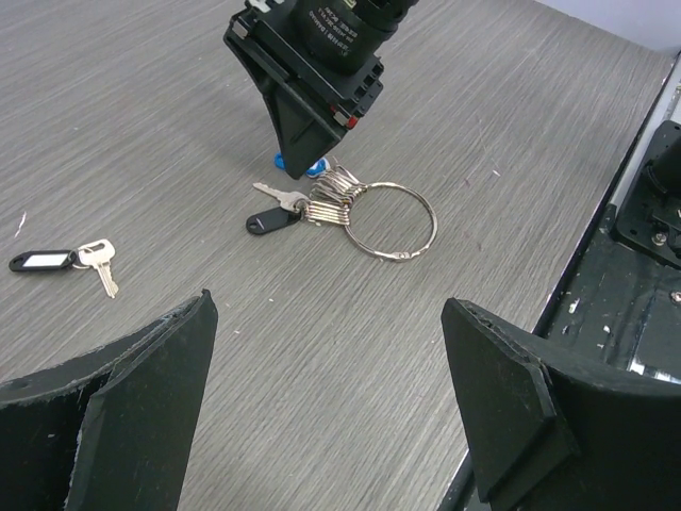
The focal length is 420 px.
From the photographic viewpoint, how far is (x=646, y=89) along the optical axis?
50.5 cm

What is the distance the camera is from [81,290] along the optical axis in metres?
0.307

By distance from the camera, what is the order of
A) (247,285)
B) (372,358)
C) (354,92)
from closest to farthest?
1. (354,92)
2. (372,358)
3. (247,285)

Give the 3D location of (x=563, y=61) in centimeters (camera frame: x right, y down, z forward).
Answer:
(28.1, -24.9, 52.3)

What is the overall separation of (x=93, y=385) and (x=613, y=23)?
0.752m

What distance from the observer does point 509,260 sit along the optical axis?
35.4 cm

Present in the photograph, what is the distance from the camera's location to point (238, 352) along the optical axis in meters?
0.292

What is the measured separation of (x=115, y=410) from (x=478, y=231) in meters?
0.335

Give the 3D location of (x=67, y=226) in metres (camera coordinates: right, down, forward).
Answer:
(-0.221, -0.026, 0.334)

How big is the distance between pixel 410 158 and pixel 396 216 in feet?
0.245

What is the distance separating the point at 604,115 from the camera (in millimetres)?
471

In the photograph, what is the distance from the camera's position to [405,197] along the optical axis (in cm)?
38.0

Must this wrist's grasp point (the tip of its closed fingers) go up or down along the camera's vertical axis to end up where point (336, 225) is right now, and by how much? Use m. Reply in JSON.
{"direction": "up", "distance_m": 0.046}

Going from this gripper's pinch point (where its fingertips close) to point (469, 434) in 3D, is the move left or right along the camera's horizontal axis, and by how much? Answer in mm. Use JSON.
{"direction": "right", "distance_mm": 41}

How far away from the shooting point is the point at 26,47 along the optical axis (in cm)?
44.8

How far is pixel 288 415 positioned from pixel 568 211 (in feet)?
1.018

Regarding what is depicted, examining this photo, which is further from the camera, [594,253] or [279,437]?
[594,253]

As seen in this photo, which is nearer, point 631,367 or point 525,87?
point 631,367

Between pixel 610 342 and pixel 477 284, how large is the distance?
0.108 meters

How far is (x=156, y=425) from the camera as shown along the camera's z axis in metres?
0.097

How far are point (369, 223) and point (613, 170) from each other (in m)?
0.268

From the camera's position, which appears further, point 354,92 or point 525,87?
point 525,87

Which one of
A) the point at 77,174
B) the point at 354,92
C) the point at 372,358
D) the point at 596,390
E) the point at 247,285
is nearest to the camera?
the point at 596,390

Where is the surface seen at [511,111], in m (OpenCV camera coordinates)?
(0.188, -0.162, 0.460)

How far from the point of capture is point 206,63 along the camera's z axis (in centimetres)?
45.8

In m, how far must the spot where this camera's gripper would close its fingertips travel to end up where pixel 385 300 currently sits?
0.179

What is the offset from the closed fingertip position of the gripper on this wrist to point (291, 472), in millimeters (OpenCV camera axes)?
(-28, 114, 107)
